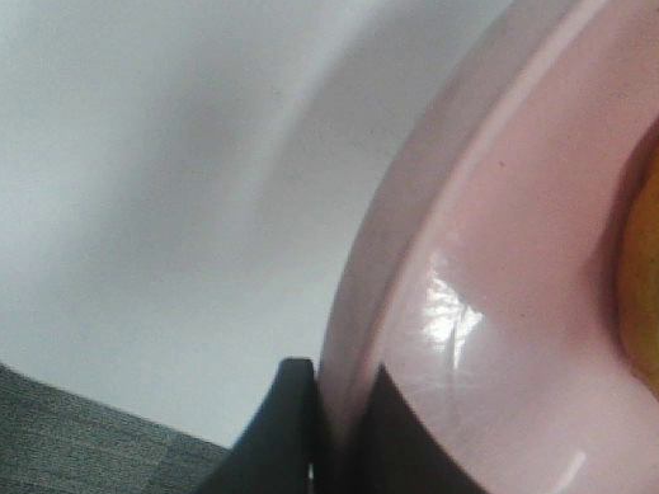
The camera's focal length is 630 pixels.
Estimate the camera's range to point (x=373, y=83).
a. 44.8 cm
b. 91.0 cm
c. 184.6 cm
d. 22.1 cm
d. 22.1 cm
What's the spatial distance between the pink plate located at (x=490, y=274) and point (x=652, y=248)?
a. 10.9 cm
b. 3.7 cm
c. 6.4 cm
b. 3.7 cm
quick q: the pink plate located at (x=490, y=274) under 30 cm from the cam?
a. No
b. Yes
b. Yes
